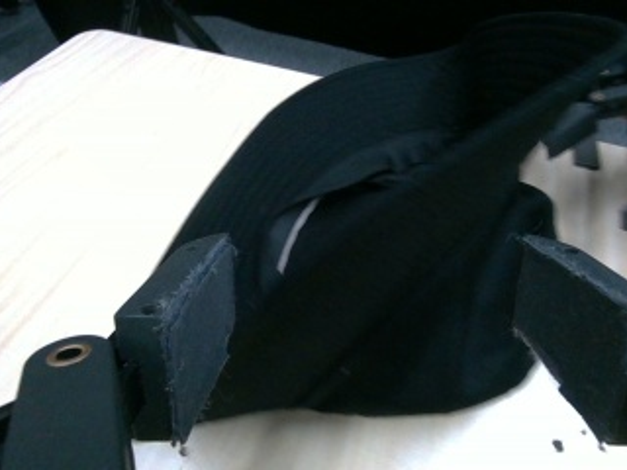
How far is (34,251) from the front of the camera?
290 mm

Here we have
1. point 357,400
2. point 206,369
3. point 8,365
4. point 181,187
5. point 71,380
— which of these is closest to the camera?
point 71,380

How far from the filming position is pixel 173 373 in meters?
0.071

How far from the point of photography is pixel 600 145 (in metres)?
0.352

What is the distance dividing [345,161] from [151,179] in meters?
0.149

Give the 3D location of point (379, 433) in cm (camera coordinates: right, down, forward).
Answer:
(3.4, 10.3, 21.8)

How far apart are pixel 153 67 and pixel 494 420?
414 mm

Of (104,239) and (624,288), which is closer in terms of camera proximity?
(624,288)

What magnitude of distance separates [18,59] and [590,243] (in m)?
1.973

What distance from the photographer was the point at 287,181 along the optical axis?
287 mm

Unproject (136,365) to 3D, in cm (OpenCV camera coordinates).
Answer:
(-2.8, 2.1, 6.9)

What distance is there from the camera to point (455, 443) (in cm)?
21.4

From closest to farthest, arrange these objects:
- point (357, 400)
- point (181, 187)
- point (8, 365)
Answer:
point (357, 400)
point (8, 365)
point (181, 187)

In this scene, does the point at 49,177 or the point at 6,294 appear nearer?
the point at 6,294

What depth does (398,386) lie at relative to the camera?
0.220 m

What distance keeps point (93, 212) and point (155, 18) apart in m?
1.048

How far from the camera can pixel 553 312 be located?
0.084m

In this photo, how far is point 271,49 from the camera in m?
1.440

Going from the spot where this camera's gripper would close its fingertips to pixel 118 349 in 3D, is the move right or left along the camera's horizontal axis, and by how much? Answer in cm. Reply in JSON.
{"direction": "left", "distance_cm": 4.7}

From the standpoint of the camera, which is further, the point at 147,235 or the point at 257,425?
the point at 147,235

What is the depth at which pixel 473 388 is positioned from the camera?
22.1cm

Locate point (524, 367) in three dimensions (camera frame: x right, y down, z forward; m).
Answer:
(0.119, 0.074, 0.232)

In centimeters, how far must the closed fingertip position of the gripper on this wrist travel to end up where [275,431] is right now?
14.6

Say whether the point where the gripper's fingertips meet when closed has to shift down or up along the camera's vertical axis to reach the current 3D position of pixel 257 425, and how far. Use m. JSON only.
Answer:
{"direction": "down", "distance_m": 0.091}

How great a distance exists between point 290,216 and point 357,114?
91mm

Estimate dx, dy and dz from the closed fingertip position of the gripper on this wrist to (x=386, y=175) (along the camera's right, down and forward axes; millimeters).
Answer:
(35, -49, 181)

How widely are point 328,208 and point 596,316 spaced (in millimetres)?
215
